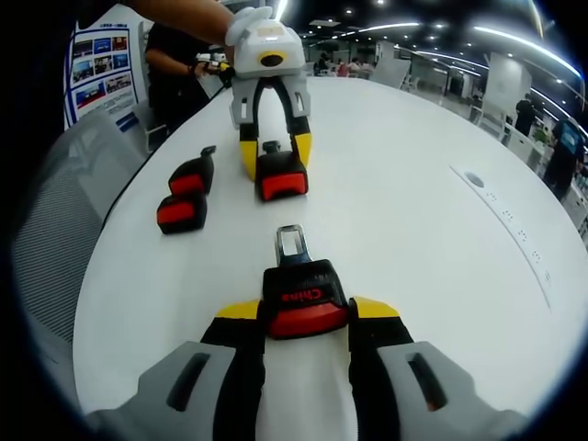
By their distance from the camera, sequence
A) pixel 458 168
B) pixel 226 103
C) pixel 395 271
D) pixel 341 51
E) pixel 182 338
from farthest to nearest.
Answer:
pixel 341 51 → pixel 226 103 → pixel 458 168 → pixel 395 271 → pixel 182 338

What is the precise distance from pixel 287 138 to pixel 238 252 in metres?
0.250

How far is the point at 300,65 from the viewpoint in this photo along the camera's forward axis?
167 millimetres

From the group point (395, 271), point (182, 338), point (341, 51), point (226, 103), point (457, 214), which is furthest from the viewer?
point (341, 51)

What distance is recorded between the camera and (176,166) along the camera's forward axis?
0.965 ft

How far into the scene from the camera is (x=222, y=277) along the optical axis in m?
0.143

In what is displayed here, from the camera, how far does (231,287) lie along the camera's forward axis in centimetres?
13.6

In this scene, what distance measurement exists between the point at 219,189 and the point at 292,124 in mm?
123

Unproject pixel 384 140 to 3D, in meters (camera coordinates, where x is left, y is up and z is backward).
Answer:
(-0.166, 0.149, -0.333)

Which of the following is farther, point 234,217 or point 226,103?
point 226,103

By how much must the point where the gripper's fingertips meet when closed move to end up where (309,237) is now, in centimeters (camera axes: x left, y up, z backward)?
(-0.4, 4.3, -4.5)

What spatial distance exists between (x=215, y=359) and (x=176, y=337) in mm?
91

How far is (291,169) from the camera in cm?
19.5

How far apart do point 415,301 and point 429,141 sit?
38.7 cm

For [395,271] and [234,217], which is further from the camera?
[234,217]

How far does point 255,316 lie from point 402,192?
0.212m

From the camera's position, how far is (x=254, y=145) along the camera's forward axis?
8.56 inches

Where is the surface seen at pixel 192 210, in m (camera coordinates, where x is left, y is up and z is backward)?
(0.105, 0.005, -0.169)

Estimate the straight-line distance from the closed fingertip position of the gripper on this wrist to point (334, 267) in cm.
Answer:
3.8

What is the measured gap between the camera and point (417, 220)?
17.9cm

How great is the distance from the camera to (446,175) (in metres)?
0.245

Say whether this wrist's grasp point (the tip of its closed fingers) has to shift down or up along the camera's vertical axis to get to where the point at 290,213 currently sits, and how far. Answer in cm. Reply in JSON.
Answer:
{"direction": "up", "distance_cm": 6.4}

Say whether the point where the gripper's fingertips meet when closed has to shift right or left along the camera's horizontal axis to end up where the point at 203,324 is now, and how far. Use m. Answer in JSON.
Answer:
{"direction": "left", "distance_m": 0.074}

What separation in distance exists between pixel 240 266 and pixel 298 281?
0.060m

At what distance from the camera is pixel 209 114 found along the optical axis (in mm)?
590

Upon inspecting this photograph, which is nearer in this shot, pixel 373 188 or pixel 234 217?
pixel 234 217

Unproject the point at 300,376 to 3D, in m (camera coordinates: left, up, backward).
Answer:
(-0.001, -0.098, -0.089)
